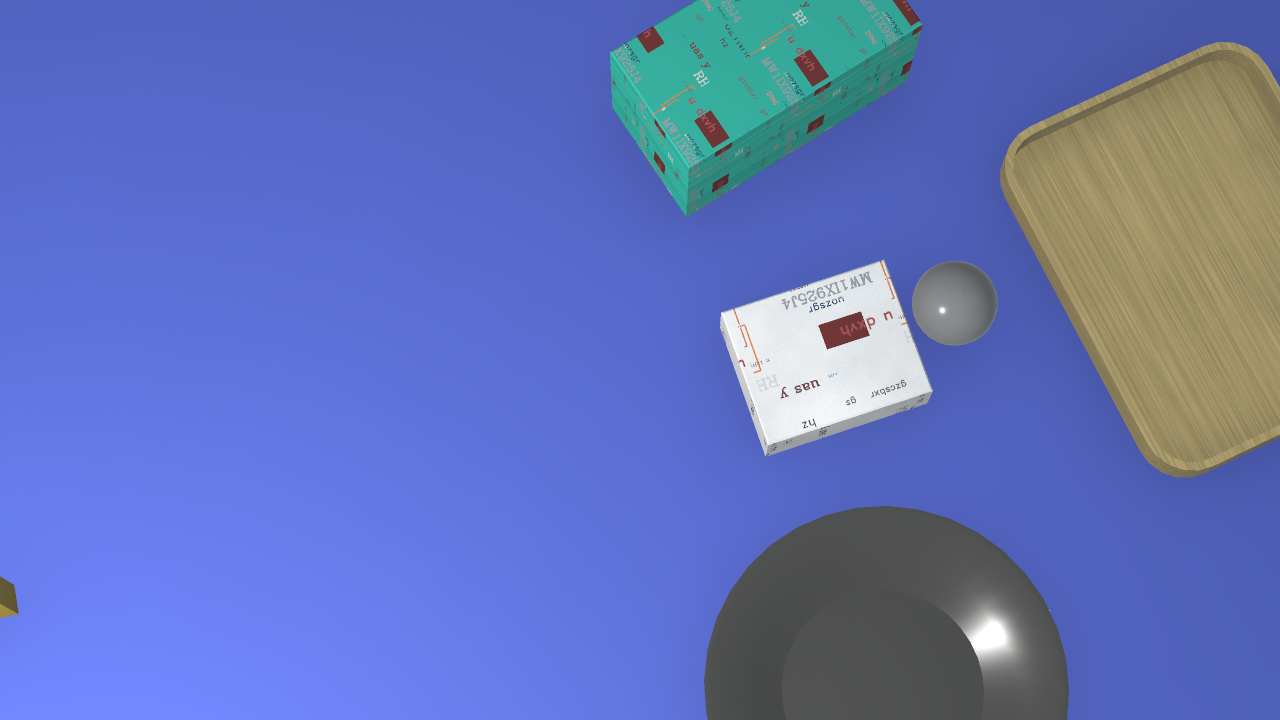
Find the depth of point <575, 632>. In inches, please. Leave out the unit. 46.2
Any idea how far the tray @ <1168, 248> is from the ball @ <954, 303> (inches)? Leave out the unit. 4.7
How far off is the box @ <753, 83> from whoever took this picture (inches)? Leave out the unit. 45.4
